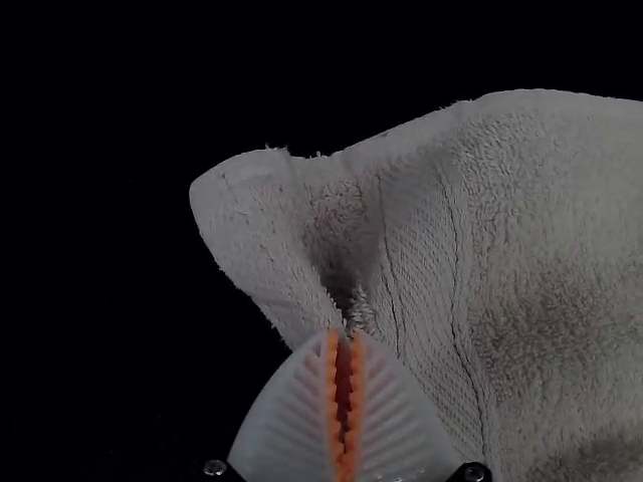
At what distance from the camera does the surface at (195,229) appear? Tell me briefly.
Answer: About 17.7 cm.
